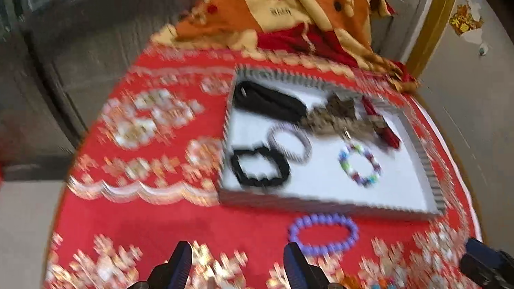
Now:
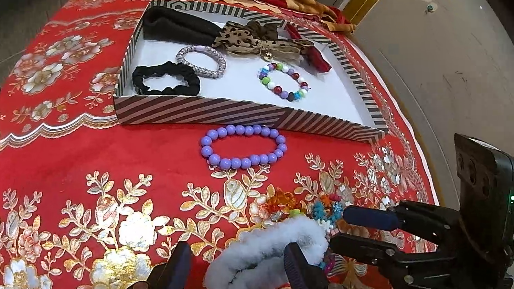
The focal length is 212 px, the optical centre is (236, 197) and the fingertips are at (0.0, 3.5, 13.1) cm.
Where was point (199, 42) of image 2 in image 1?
[285, 118]
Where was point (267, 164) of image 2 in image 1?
[341, 252]
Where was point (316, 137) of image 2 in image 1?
[383, 221]
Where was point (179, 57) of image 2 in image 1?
[270, 139]
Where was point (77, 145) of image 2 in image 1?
[177, 215]
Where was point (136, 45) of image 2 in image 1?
[230, 120]
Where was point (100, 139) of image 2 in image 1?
[199, 215]
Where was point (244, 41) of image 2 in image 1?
[327, 122]
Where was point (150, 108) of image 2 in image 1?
[249, 195]
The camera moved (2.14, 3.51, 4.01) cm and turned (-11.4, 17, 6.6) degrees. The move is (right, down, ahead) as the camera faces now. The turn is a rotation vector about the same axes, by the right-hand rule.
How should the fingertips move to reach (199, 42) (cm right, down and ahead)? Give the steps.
Match in image 1: (285, 118)
Lens distortion: too large to triangulate
Depth by eye ≈ 21.5 cm
Right of the camera ≈ -4.8 cm
Down from the camera ≈ -19.7 cm
From the fingertips = (right, down, depth) - fingertips = (-4.8, -19.7, 21.5) - (0.0, 3.5, 13.1) = (-4.8, -23.2, 8.4) cm
If I closed now, would that point be between the fingertips? no
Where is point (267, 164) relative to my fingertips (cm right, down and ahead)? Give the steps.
Match in image 1: (341, 252)
Lens distortion: too large to triangulate
Depth by eye ≈ 19.5 cm
Right of the camera = (x - centre x) · depth / focal length = (267 - 236) · 19.5 / 212 = 2.9 cm
Down from the camera = (y - centre y) · depth / focal length = (164 - 197) · 19.5 / 212 = -3.0 cm
From the fingertips = (right, down, depth) - fingertips = (2.9, -3.0, 19.5) - (0.0, 3.5, 13.1) = (2.9, -6.5, 6.4) cm
If I closed now, would that point be between the fingertips? no
